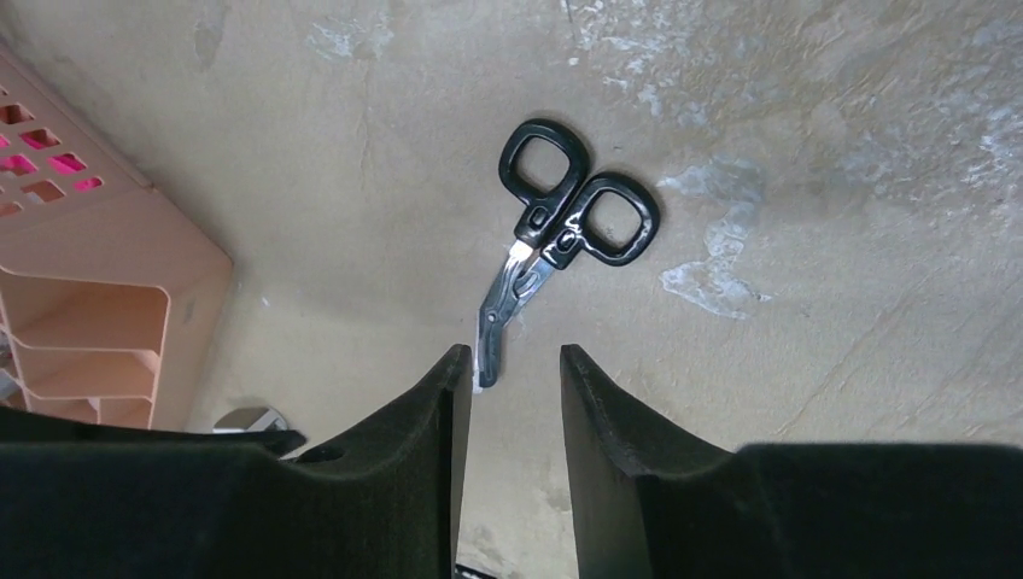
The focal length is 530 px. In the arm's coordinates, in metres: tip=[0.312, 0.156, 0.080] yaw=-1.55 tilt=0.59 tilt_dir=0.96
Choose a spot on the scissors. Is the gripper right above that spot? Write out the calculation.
Scissors: pixel (555, 234)
Spot straight below the gripper: (598, 258)
Offset right in the picture ≈ -0.018 m
Offset up in the picture ≈ 0.006 m
Picture right, in the arm's axes = (cos(yaw), sin(yaw)) = (cos(-1.55), sin(-1.55)) = (0.021, -1.000)
Picture up, in the arm's axes = (-sin(yaw), cos(yaw)) = (1.000, 0.021)
Move = offset right · picture right + offset up · picture up = -0.018 · (0.021, -1.000) + 0.006 · (1.000, 0.021) = (0.006, 0.018) m
New position = tip + move = (0.312, 0.156) + (0.006, 0.018) = (0.318, 0.174) m
Distance to move = √(0.006² + 0.018²) = 0.019 m
Lined up (within 0.02 m)? 0.019 < 0.02, so yes
